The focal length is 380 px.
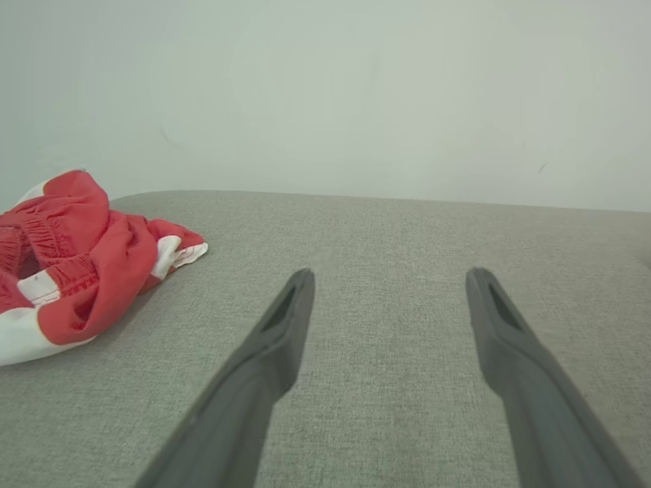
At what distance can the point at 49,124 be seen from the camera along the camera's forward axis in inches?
26.83

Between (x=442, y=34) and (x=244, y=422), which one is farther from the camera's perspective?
(x=442, y=34)

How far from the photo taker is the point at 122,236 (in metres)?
0.310

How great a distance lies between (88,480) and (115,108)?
0.601m

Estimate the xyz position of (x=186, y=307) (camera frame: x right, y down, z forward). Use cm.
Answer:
(-9.6, 4.6, 28.4)

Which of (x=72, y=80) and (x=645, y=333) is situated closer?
(x=645, y=333)

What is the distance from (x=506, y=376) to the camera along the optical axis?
7.3cm

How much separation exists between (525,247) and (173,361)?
29.0 cm

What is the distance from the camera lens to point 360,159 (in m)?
0.616

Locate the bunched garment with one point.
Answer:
[65,261]

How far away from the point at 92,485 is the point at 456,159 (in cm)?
57.0

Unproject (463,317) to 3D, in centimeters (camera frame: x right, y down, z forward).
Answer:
(9.4, 5.0, 24.3)

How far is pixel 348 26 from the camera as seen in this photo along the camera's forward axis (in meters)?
0.539

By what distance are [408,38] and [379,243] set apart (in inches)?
13.66

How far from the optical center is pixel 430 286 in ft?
0.901

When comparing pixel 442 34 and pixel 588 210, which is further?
pixel 442 34

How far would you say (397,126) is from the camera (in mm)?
582

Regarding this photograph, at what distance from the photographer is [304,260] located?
0.322 meters
